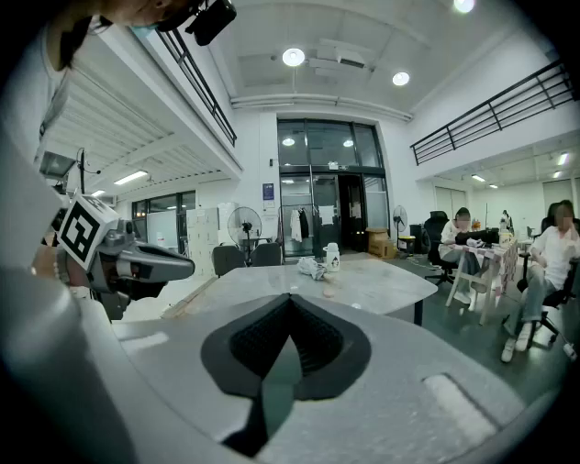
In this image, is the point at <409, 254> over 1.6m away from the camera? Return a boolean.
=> true
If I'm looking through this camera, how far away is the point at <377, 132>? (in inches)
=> Along the camera's viewing axis, the point at <377, 132> is 142.9in out.
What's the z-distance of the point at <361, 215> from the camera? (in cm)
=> From the viewpoint of this photo, the point at <361, 215> is 391.4cm away.
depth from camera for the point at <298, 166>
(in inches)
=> The point at <298, 166> appears at a camera distance of 143.8in.
